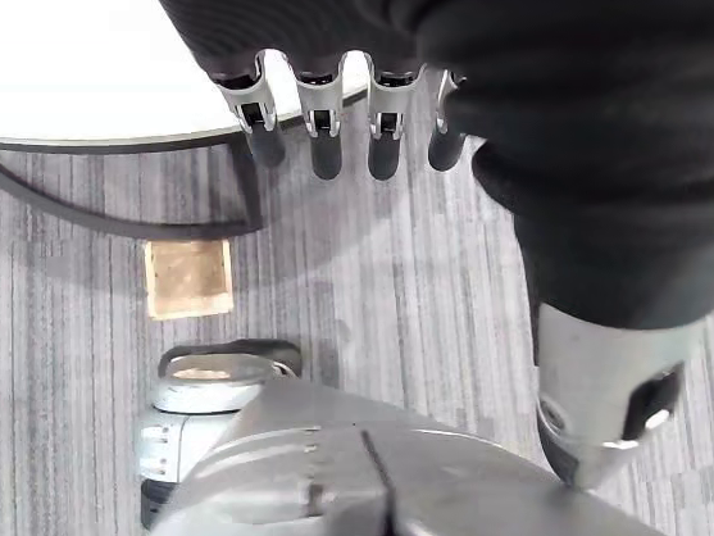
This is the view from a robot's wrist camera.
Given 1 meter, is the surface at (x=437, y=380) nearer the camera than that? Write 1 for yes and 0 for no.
1

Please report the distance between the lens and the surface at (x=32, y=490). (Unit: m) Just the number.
0.547

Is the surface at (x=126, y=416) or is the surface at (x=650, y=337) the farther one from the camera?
surface at (x=126, y=416)

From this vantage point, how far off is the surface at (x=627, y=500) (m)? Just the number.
0.621

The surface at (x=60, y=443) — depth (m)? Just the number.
0.560

